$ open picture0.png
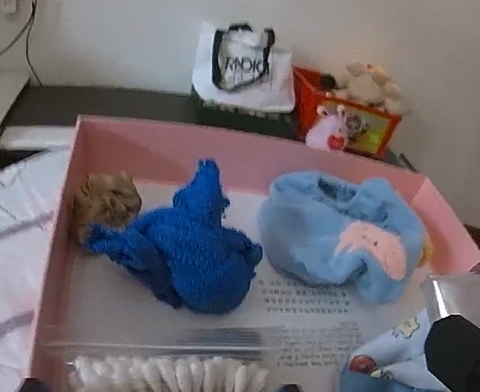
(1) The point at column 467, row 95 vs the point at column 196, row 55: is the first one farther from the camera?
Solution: yep
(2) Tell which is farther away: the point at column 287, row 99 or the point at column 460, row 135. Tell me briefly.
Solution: The point at column 460, row 135 is further.
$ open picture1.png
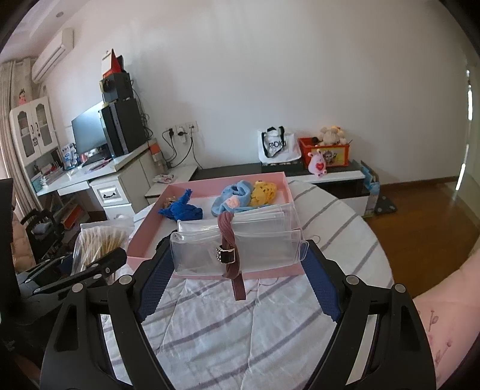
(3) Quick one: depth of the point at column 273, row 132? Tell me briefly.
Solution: About 1.21 m.
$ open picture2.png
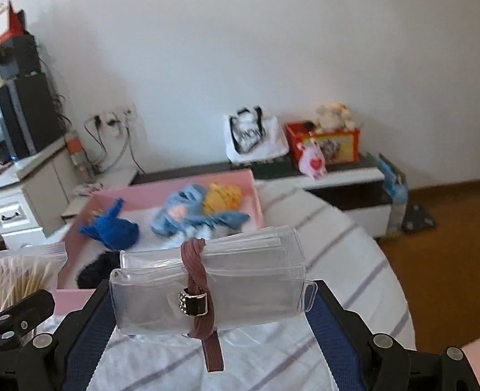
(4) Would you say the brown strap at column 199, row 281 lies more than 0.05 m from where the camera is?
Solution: yep
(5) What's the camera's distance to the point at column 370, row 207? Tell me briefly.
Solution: Somewhere near 1.23 m.
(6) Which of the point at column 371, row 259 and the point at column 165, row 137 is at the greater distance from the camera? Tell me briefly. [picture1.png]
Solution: Farther: the point at column 165, row 137
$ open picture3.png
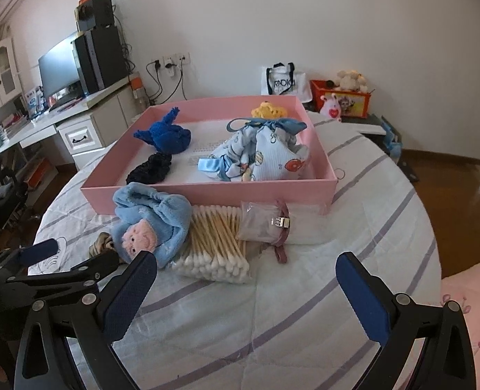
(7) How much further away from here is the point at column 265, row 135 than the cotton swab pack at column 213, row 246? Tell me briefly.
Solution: Around 0.04 m deeper.
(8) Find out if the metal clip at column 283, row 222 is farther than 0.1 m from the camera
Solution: yep
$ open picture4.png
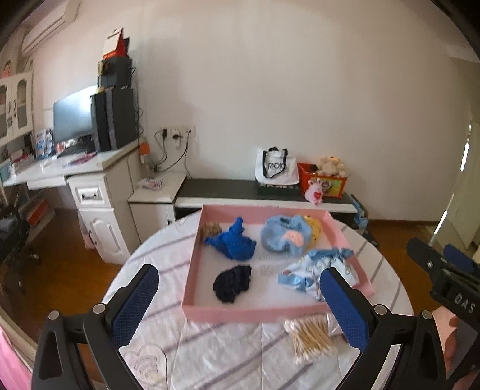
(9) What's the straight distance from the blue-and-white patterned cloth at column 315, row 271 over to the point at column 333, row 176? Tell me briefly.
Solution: About 1.16 m.
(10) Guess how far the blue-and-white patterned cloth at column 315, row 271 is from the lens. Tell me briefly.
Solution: Estimated at 0.28 m.
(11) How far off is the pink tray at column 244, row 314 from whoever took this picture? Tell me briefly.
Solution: 0.24 m or so.
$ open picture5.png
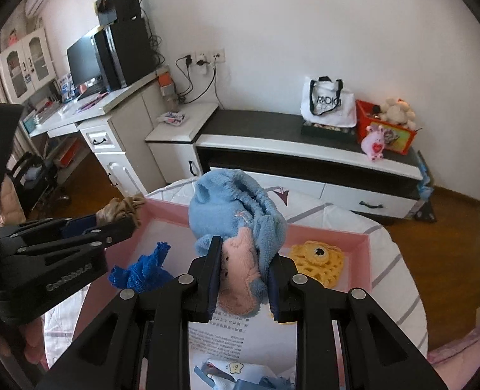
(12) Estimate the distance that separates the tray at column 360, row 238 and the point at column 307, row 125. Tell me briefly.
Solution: I get 0.85 m.
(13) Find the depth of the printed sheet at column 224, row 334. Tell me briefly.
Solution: Looks like 0.16 m.
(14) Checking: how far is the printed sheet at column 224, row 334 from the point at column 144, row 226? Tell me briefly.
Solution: Roughly 0.18 m in a straight line.
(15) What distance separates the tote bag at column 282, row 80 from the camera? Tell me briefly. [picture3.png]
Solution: 1.08 m, roughly.
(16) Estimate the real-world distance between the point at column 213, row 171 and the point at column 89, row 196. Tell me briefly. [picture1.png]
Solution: I'd say 1.76 m.
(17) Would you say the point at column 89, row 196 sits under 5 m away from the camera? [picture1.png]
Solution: yep
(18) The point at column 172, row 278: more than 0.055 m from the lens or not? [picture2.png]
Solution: yep
